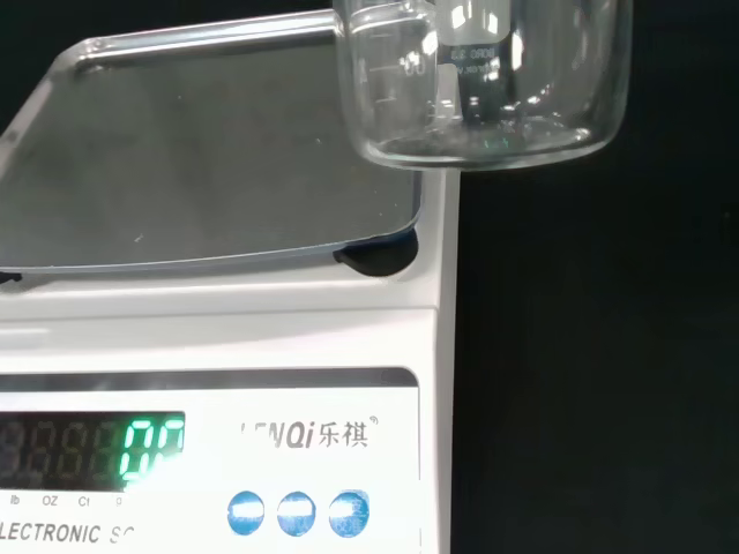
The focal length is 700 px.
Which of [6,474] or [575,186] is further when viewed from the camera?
[575,186]

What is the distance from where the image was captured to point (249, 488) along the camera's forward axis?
218 millimetres

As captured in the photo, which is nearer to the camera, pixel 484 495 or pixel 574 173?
pixel 484 495

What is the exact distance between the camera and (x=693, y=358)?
10.55 inches

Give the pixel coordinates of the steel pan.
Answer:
(207, 163)

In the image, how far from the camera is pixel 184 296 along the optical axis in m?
0.256

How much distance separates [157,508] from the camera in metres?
0.219

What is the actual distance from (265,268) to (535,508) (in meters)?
0.126

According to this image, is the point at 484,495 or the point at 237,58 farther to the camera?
the point at 237,58

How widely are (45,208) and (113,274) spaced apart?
4.4cm

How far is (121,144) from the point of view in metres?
0.306

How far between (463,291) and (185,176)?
0.126 meters

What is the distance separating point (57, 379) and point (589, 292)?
20.7cm

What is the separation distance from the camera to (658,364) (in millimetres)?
268

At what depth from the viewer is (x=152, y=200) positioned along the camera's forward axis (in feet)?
0.907

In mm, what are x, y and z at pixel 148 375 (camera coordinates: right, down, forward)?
(-76, 33, 240)

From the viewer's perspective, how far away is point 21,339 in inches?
9.99

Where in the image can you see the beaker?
[484,82]

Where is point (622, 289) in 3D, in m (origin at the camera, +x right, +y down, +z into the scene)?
(0.104, 0.005, 0.294)
